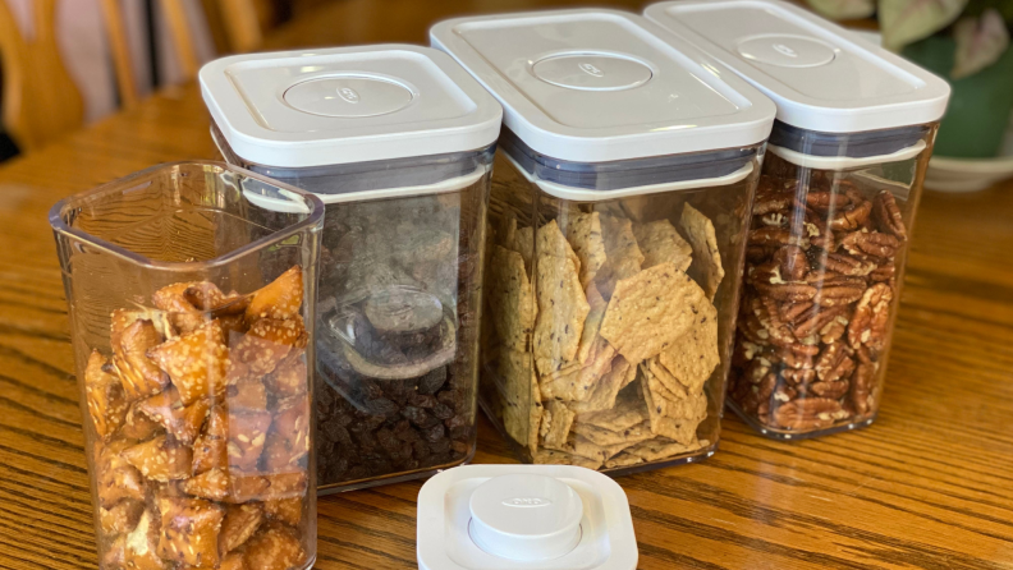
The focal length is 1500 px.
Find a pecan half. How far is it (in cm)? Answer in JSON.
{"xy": [808, 413], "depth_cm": 64.0}
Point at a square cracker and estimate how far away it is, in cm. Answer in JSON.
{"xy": [558, 312], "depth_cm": 57.9}
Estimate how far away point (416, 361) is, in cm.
57.6
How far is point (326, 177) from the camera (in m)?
0.537
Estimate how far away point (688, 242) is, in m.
0.589
